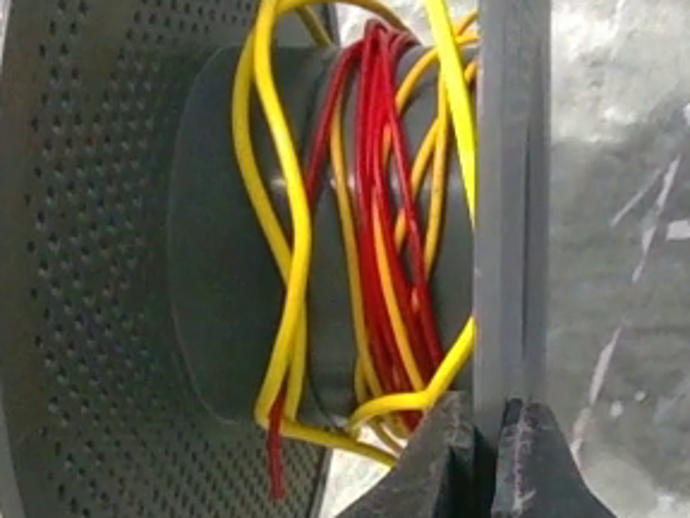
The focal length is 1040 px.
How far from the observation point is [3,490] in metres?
0.146

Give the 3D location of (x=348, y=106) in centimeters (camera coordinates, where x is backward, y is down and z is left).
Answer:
(-18.8, -2.7, -0.2)

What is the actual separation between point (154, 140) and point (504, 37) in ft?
0.223

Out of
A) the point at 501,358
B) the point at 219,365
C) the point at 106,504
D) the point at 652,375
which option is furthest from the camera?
the point at 652,375

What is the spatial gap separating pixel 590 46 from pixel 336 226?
185mm

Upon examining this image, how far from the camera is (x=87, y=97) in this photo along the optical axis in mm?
161

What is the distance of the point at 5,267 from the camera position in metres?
0.143

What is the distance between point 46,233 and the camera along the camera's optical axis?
0.495 feet

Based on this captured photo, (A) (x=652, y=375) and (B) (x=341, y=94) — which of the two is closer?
(B) (x=341, y=94)

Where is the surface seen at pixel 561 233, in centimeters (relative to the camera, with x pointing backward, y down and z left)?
(-33.6, -0.8, -7.2)

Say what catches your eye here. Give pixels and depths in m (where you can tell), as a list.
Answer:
- cables (355, 245)
- grey spool (156, 161): 0.179 m

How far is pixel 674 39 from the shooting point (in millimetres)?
323

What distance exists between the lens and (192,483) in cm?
18.6

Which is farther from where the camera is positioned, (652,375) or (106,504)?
(652,375)

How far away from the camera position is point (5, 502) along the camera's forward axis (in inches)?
5.77

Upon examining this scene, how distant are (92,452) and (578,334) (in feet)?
0.661

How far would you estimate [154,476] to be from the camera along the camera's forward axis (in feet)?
0.577

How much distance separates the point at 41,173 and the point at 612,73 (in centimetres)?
22.8
